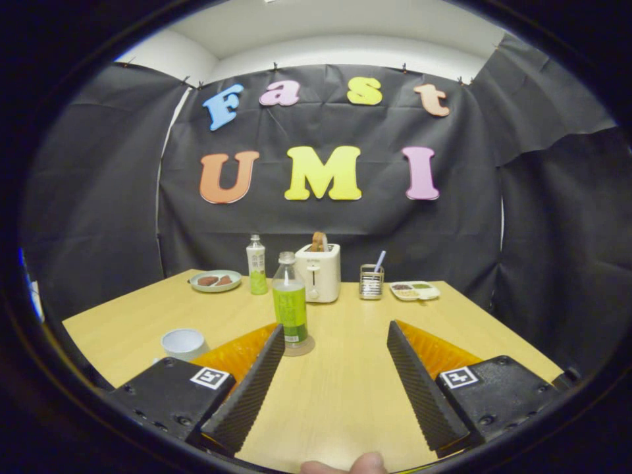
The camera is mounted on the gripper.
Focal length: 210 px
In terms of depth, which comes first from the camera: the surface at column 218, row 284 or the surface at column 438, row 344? surface at column 438, row 344
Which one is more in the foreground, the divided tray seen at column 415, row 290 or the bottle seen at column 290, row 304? bottle
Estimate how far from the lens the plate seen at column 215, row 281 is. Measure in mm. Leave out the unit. 697
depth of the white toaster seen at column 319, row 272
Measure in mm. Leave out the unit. 587
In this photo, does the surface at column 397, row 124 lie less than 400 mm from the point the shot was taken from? no
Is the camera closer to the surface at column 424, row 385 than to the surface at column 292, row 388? yes
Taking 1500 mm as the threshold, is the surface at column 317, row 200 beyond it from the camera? no
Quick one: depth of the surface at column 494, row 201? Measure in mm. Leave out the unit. 700
